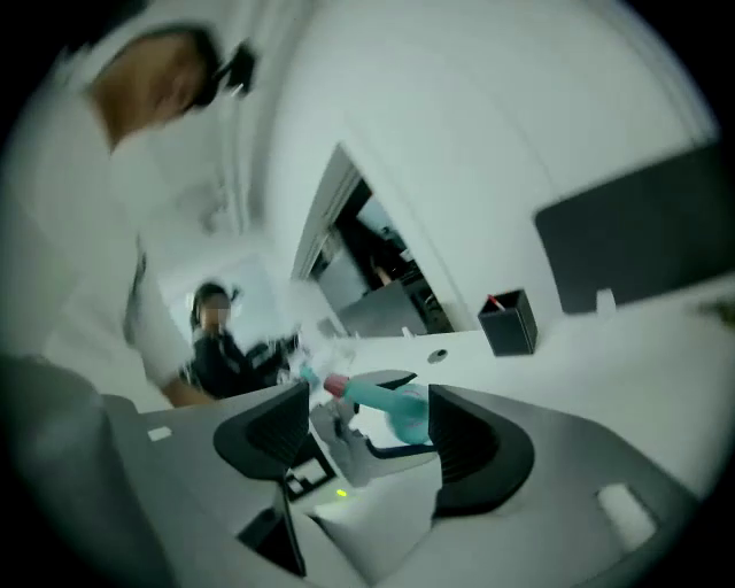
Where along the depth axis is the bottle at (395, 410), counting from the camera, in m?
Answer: Depth: 0.166 meters.
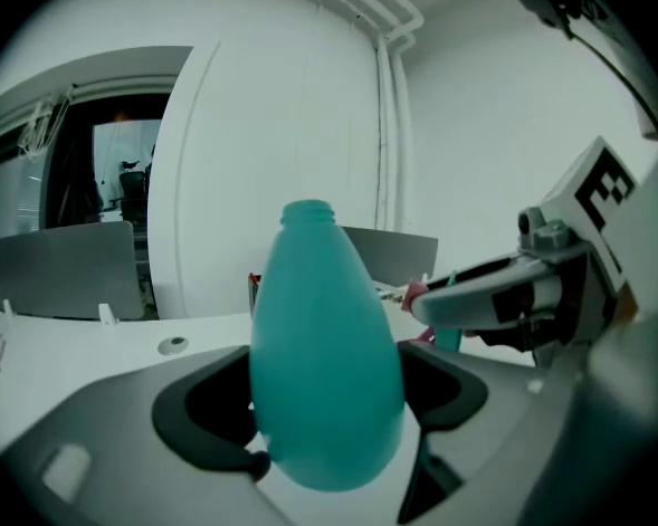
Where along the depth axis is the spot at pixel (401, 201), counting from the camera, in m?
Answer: Depth: 0.946 meters.
